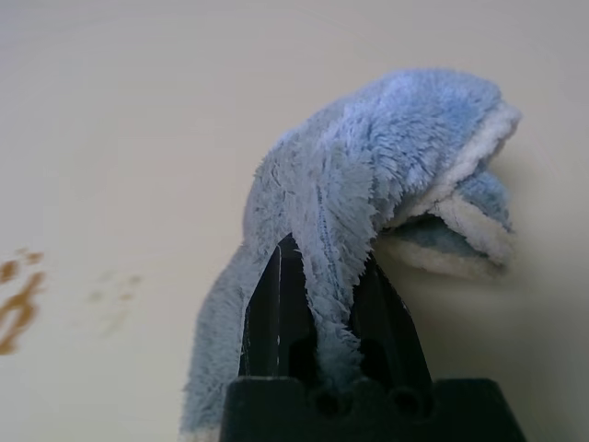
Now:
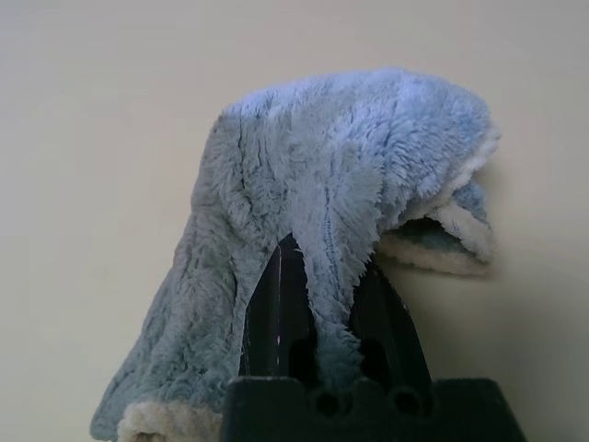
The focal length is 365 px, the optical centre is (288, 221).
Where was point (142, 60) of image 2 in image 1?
[44, 145]
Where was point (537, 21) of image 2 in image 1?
[318, 40]
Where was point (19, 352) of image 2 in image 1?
out of view
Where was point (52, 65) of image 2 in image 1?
out of view
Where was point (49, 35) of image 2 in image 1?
out of view
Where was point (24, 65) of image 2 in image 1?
out of view
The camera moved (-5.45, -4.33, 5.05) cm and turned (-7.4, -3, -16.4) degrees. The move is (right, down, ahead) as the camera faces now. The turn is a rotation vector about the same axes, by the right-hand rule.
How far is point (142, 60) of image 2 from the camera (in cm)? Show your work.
Same point in image 1: (44, 145)
Lens distortion: small
With the camera's turn undone = (44, 145) rotated by (7.4, 3, 16.4) degrees = (98, 33)
Shift in x = 98 − 142 = -44 px
Pixels from centre = 98 − 288 = -190 px
Depth = (focal length × move right − pixels from centre × move ahead) / shift = (365 × (-5.45) − (-190) × 5.05) / (-44) = (-1989.25 − (-959.5)) / (-44) = -1029.75 / (-44) = 23.4 cm
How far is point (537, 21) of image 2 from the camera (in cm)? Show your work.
Same point in image 1: (318, 40)
Lens distortion: small
With the camera's turn undone = (318, 40) rotated by (7.4, 3, 16.4) degrees = (402, -4)
Shift in x = 402 − 537 = -135 px
Pixels from centre = 402 − 288 = 114 px
Depth = (focal length × move right − pixels from centre × move ahead) / shift = (365 × (-5.45) − 114 × 5.05) / (-135) = (-1989.25 − 575.7) / (-135) = -2564.95 / (-135) = 19.0 cm
